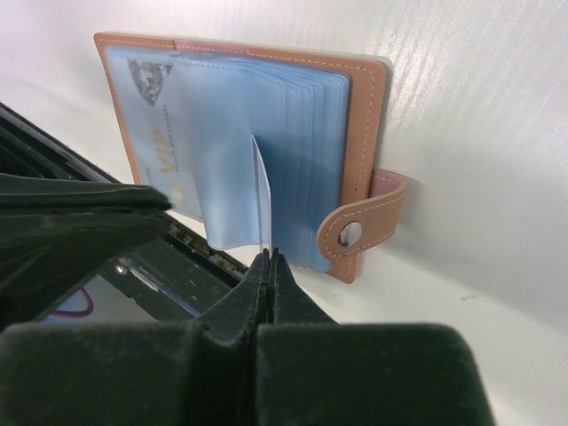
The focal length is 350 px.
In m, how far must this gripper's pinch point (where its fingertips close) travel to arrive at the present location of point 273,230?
0.028

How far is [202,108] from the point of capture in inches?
6.16

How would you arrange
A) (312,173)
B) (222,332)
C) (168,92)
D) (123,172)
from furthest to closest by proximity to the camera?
(123,172)
(168,92)
(312,173)
(222,332)

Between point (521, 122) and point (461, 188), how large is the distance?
0.029 metres

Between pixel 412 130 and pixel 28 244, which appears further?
pixel 412 130

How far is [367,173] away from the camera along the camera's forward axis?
5.34 inches

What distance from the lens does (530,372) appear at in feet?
0.487

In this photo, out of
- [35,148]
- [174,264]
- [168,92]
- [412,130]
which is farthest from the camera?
[35,148]

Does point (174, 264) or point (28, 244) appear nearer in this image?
point (28, 244)

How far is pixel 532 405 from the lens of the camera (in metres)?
0.157

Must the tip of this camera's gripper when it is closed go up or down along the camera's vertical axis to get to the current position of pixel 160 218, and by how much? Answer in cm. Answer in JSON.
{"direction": "up", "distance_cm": 1.8}

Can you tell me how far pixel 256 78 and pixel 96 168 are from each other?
0.640ft

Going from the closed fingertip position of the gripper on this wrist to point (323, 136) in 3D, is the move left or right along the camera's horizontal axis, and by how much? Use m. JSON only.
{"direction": "right", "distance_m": 0.020}

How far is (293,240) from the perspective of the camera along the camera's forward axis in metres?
0.173

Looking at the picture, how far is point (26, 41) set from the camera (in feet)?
0.765

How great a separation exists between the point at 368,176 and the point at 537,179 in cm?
5.5

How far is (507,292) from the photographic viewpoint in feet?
0.445

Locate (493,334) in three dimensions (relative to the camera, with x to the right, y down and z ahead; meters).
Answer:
(0.089, 0.051, 0.149)

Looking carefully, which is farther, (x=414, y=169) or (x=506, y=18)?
(x=414, y=169)

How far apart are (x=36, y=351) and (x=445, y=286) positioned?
150mm

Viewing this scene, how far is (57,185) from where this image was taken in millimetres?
108

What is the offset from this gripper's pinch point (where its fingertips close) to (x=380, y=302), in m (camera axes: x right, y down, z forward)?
(0.053, 0.024, 0.027)

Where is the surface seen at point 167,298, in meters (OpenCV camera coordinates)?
(-0.106, 0.074, 0.309)

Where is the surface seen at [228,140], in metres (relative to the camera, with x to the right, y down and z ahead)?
(-0.026, -0.034, 0.159)

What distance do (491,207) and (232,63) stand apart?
11.3 centimetres

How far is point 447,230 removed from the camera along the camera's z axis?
0.447ft

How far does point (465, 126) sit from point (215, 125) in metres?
0.102
